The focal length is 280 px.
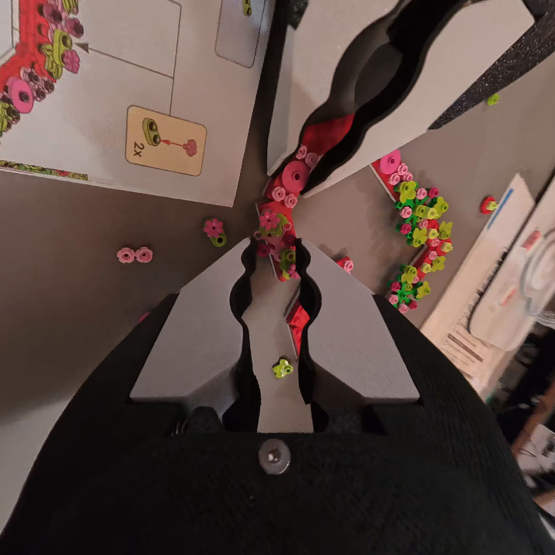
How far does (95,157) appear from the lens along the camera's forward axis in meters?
0.113

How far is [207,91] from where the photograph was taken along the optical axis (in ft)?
0.390

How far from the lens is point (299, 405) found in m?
0.231

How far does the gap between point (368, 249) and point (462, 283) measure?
14.1 centimetres

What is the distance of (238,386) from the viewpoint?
0.074m

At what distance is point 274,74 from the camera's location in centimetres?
13.0

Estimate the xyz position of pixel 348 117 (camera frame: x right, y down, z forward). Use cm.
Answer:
(3.9, -8.8, 14.7)

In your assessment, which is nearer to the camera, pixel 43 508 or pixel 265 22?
pixel 43 508

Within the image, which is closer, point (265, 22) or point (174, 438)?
point (174, 438)

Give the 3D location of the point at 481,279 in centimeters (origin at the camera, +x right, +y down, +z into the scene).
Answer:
(21.5, 0.2, 29.0)

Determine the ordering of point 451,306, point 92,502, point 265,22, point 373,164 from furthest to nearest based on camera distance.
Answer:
1. point 451,306
2. point 373,164
3. point 265,22
4. point 92,502

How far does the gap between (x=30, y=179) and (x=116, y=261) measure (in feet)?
0.147

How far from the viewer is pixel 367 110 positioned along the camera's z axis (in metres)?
0.116

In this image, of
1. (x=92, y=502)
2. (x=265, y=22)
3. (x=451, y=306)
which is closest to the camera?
(x=92, y=502)

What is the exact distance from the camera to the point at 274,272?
17.0 cm

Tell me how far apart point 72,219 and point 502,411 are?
5.519 ft

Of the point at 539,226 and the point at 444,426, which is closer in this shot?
the point at 444,426

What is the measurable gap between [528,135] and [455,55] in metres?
0.225

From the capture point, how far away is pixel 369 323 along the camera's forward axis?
84 millimetres

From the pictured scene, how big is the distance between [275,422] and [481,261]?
0.251m

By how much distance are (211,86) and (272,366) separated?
0.172 meters

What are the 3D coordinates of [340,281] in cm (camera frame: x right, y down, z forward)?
(2.3, 0.1, 10.2)

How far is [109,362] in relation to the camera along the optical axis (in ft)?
0.240
